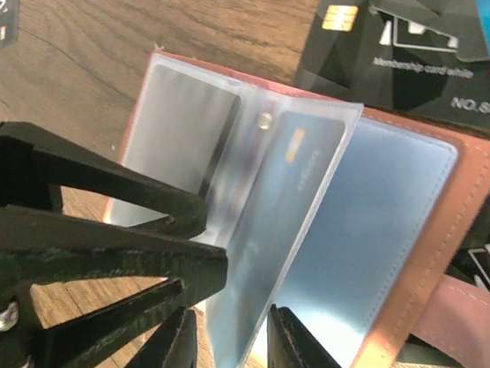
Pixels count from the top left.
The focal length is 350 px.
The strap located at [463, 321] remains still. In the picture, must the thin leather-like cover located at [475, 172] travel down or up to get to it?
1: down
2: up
1: down
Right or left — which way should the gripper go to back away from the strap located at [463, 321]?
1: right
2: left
2: left
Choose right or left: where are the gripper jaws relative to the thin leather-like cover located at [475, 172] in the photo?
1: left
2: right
1: left
